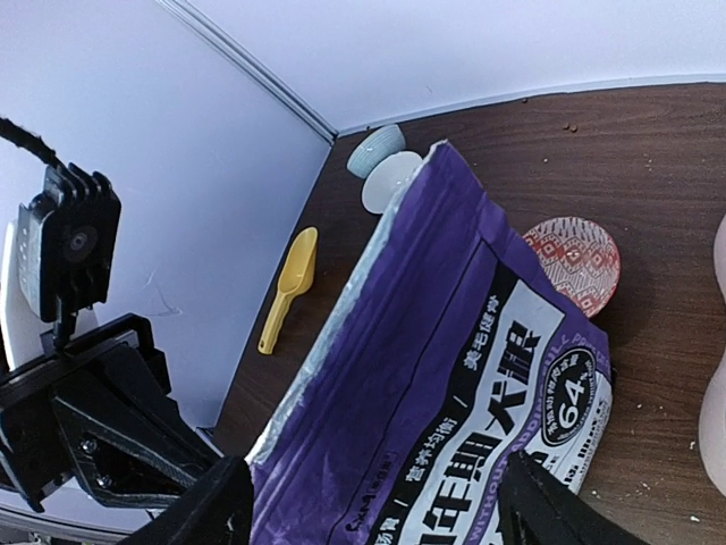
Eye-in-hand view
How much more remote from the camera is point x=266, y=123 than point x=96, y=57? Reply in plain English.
Relative to point x=96, y=57, point x=266, y=123 is further back by 27.8 centimetres.
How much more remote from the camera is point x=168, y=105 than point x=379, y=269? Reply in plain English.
Relative to point x=379, y=269, point x=168, y=105 is further back by 49.4 centimetres.
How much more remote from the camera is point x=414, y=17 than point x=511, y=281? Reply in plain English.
Relative to point x=511, y=281, point x=414, y=17 is further back by 35.0 centimetres.
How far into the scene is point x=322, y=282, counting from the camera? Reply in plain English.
The camera's distance to point x=322, y=282 comes out to 64.5 centimetres.
